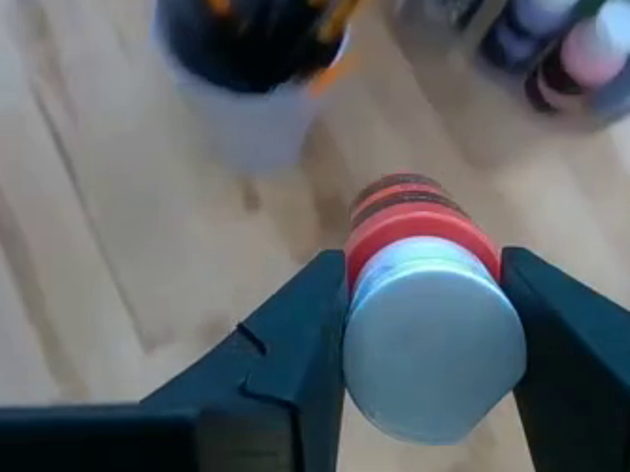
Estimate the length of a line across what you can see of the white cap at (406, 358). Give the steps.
True span ≈ 2.6 cm
Edge pixels: (359, 406), (489, 276)
Apparent span = sqrt((489 - 359)^2 + (406 - 276)^2) = 184 px
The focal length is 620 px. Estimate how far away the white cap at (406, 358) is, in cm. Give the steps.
Distance from the camera = focal length * true span / apparent span = 620 * 2.6 / 184 = 8.8 cm
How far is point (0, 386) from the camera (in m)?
0.302
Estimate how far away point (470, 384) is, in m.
0.087
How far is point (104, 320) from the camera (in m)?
0.319
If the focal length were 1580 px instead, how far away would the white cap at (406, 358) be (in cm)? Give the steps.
Distance from the camera = focal length * true span / apparent span = 1580 * 2.6 / 184 = 22.3 cm
